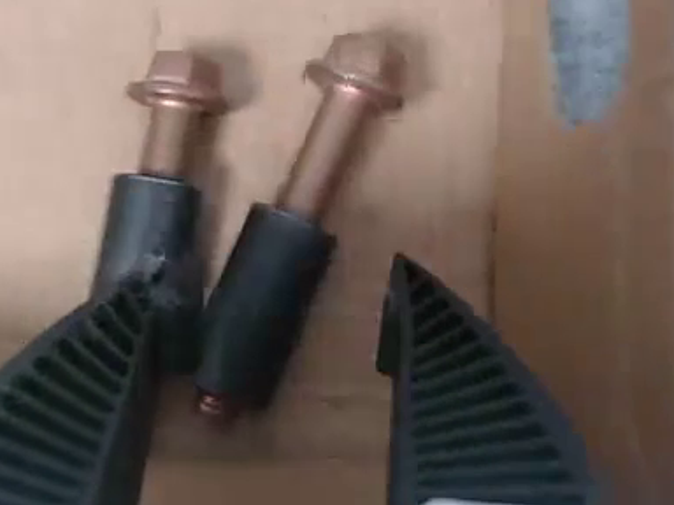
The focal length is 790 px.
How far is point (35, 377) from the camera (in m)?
0.10
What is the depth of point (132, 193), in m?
0.15
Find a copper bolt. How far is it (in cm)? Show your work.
Position in the image: (181, 90)
Edges: (169, 51), (187, 169)
Size in pixels = √((187 − 169)² + (169 − 51)²) = 119 px
True size ≈ 2.4 cm
Depth = focal length × true size / size in pixels = 790 × 2.4 / 119 = 15.9 cm
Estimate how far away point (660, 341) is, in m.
0.10
